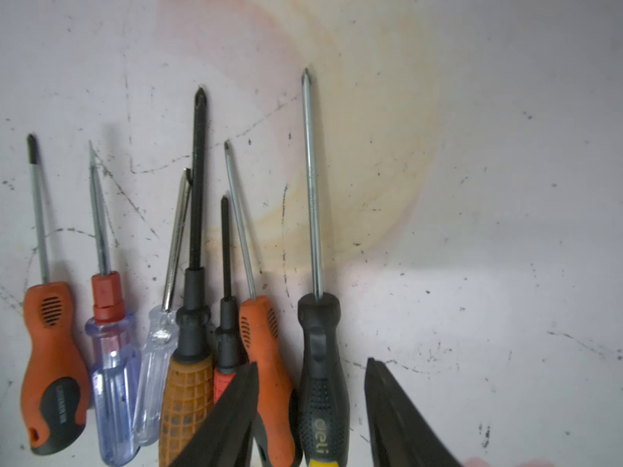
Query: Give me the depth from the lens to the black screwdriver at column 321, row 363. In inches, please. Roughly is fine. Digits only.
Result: 5
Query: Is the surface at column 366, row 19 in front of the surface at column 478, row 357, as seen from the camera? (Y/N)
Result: Y
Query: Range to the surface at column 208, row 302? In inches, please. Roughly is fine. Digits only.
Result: 6
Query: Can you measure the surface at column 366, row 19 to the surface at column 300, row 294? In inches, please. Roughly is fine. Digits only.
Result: 5
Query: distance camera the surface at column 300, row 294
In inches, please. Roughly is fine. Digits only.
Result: 5
